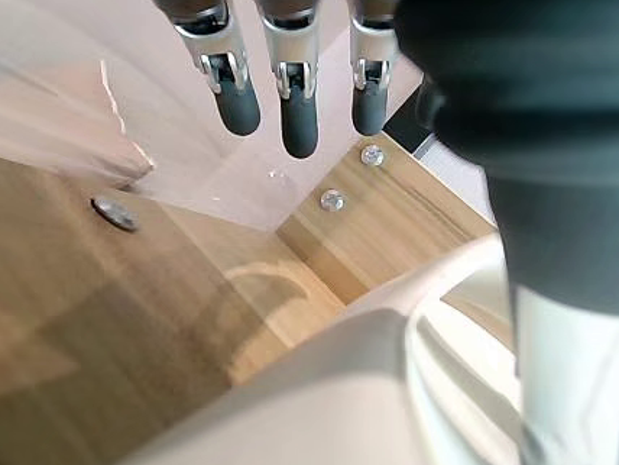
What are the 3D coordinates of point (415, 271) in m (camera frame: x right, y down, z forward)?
(0.025, 0.009, 0.100)

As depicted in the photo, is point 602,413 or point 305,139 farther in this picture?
point 305,139

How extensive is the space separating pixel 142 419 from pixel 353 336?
0.028 m

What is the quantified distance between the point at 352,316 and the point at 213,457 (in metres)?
0.036

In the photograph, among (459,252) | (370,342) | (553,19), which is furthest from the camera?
(459,252)

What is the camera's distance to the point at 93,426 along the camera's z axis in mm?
46

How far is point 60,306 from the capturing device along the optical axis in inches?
4.32

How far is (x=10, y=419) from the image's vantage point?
82 mm

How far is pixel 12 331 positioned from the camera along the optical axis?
5.2 cm

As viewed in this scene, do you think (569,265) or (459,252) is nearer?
(569,265)

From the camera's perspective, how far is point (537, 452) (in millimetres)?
55

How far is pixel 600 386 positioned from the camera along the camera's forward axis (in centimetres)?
5.2

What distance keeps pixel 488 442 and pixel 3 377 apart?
8.8cm

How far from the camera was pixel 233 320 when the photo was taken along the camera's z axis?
0.072 m

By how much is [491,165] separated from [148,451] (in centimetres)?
4.8

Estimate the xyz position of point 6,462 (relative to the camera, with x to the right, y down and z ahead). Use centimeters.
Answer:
(-5.0, 3.8, 7.6)

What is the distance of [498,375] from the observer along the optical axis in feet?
0.277

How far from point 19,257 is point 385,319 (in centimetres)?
9.6

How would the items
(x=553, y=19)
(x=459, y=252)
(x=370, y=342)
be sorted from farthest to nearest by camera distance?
(x=459, y=252)
(x=370, y=342)
(x=553, y=19)

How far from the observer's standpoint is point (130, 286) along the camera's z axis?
136 millimetres

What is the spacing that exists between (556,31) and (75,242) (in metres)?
0.098

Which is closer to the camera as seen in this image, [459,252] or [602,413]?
[602,413]

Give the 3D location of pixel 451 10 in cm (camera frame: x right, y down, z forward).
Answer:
(1.5, -2.3, 4.4)
